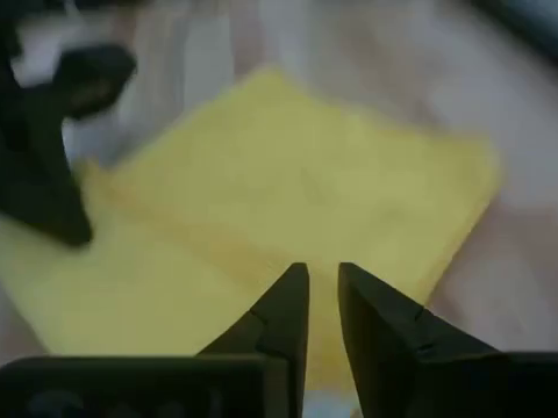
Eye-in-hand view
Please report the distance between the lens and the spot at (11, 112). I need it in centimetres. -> 19.3 cm
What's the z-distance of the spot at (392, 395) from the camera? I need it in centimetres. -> 6.7 cm
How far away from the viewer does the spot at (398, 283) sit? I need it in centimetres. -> 16.5 cm
